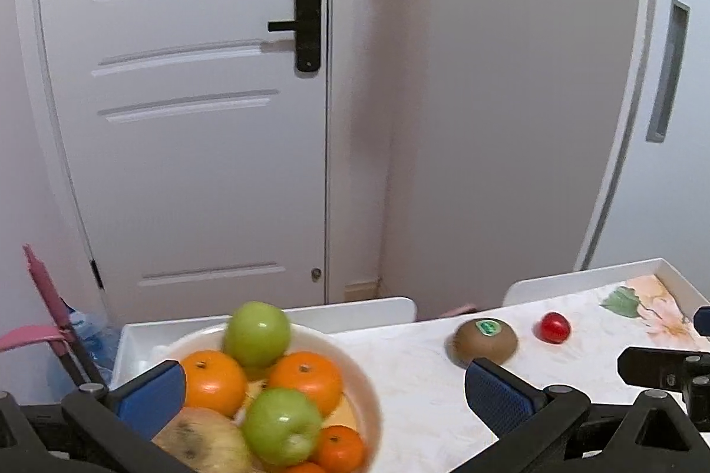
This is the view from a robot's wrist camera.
Prompt: Which is nearer to the camera, would you say: the green apple at pixel (283,420) or the bowl?
Response: The green apple

Prompt: how far between the bowl at pixel (359,410) and the green apple at pixel (283,420)
Report lengths in meters. Roughly is fine.
Response: 0.09 m

Prompt: Before the grasp: does the green apple at pixel (283,420) fit within a 0.02 m grip aperture?
Response: No

